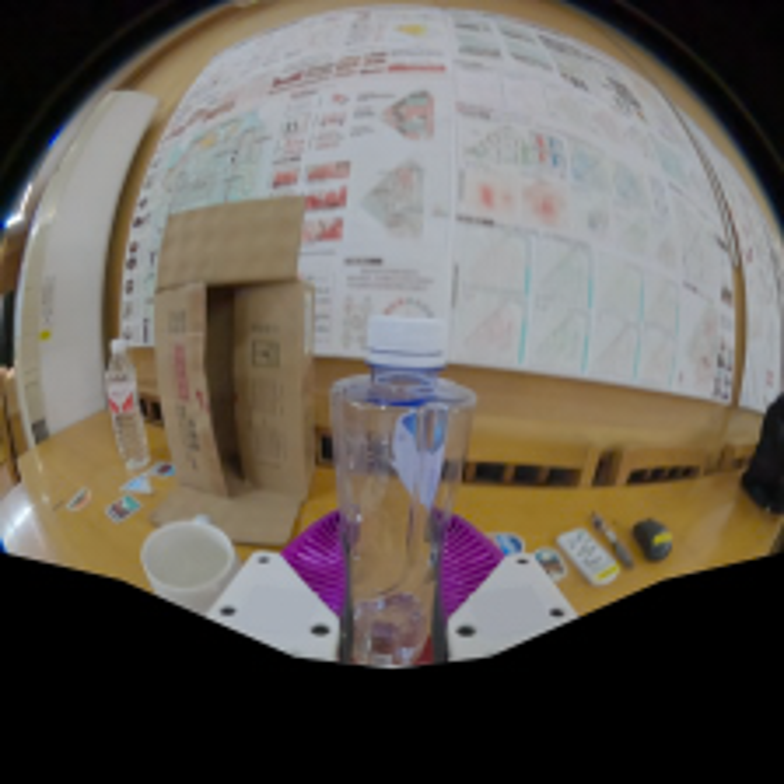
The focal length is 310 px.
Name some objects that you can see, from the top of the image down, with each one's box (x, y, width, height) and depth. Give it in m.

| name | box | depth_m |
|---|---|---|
| cardboard box | [150, 196, 165, 350] | 0.375 |
| white mug | [140, 514, 98, 98] | 0.185 |
| small picture card | [490, 532, 35, 24] | 0.341 |
| small picture card | [536, 546, 31, 35] | 0.299 |

